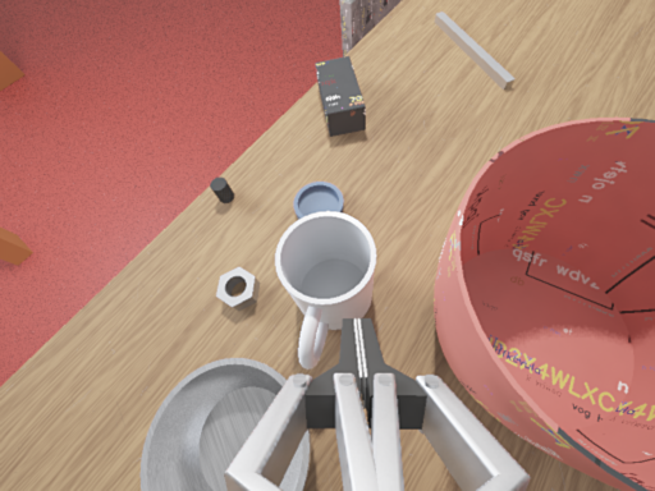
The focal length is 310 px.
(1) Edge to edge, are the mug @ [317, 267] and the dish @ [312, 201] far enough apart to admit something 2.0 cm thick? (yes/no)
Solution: yes
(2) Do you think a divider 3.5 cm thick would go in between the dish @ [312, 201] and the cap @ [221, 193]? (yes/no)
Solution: yes
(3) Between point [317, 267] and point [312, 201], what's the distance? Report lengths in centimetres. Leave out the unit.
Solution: 7.6
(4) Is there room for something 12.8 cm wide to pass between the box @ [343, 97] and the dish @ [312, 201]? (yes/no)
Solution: no
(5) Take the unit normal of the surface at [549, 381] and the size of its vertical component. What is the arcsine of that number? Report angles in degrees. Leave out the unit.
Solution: 90
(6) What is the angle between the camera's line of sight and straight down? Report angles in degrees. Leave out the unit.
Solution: 27
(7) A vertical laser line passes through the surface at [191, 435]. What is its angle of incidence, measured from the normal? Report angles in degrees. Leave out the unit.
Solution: 57
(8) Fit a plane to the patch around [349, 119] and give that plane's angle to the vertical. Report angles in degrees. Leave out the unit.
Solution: 0
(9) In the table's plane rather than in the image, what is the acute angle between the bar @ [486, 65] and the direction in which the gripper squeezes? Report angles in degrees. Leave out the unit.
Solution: 69
